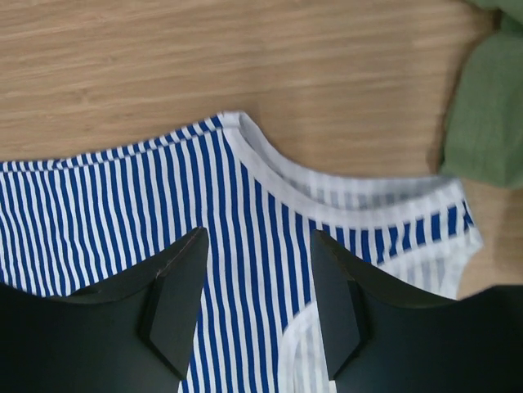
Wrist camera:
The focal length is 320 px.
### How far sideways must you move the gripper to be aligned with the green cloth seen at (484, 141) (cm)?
For the fingers to line up with the green cloth seen at (484, 141), the hand should shift 13.4 centimeters to the right.

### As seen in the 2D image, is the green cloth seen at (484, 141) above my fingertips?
Yes.

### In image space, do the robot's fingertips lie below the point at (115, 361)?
No.

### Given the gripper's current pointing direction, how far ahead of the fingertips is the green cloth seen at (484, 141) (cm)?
The fingertips would come level with the green cloth seen at (484, 141) after a forward move of 6.4 centimeters.

